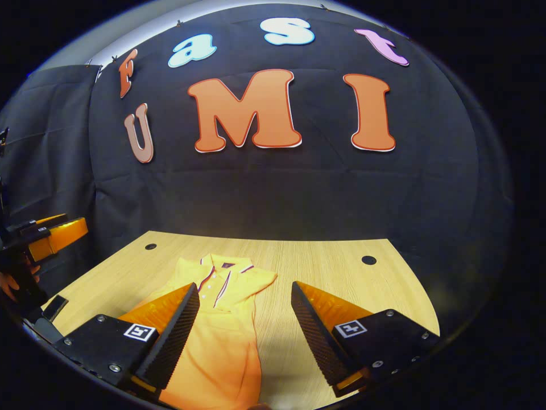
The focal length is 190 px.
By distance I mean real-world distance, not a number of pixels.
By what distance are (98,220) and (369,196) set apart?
1.22 m

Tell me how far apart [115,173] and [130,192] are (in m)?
0.14

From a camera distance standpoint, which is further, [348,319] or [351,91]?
[351,91]

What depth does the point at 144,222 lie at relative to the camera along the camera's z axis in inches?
28.93

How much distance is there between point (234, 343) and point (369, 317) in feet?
0.99

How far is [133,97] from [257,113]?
572 mm

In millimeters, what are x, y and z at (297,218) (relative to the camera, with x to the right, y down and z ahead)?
(87, 55, 645)

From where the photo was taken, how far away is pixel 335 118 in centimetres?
46.9

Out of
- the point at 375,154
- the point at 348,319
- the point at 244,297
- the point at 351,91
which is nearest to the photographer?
the point at 348,319

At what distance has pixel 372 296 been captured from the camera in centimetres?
36.0

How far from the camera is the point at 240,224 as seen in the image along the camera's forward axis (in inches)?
26.91

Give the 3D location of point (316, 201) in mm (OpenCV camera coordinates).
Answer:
(148, -14, 605)

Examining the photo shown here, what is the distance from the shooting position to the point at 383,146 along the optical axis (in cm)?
48.0

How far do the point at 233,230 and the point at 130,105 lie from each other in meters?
0.78

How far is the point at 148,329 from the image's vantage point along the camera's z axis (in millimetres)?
54

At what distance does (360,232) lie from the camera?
0.64 metres

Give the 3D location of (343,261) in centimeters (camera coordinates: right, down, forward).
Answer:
(23.4, 20.1, 53.5)

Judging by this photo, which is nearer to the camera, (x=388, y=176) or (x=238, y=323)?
(x=238, y=323)

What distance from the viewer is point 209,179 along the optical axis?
2.007ft

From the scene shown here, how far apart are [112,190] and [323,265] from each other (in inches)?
38.98

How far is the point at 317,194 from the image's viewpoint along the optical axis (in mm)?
594

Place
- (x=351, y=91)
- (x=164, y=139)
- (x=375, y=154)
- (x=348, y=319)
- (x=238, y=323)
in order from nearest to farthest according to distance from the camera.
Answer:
1. (x=348, y=319)
2. (x=238, y=323)
3. (x=351, y=91)
4. (x=375, y=154)
5. (x=164, y=139)

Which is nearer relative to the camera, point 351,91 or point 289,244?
point 351,91
